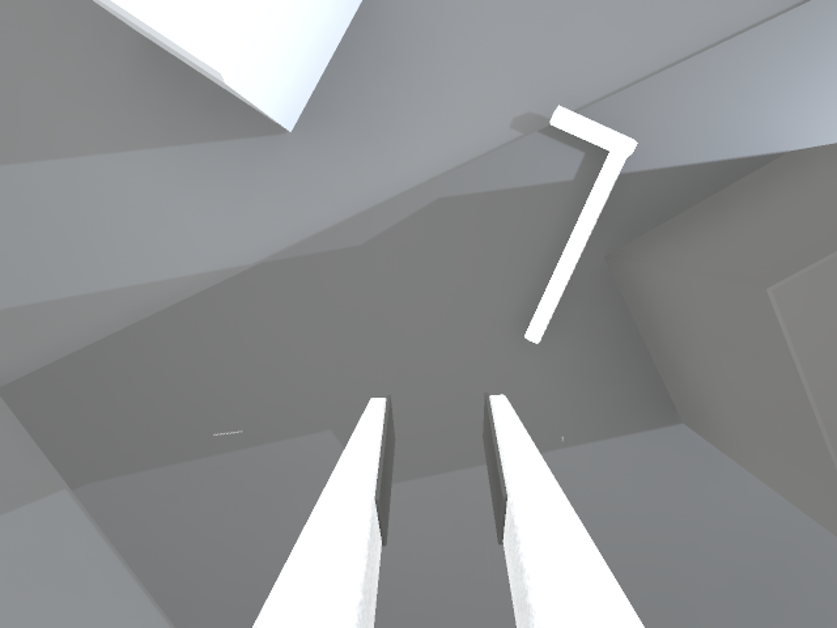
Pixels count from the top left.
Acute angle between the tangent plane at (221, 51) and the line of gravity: 90 deg
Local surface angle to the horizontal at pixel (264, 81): 90 deg
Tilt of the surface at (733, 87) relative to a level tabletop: 0 deg
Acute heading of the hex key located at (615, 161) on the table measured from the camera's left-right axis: 69 deg
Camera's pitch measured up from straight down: 13 deg
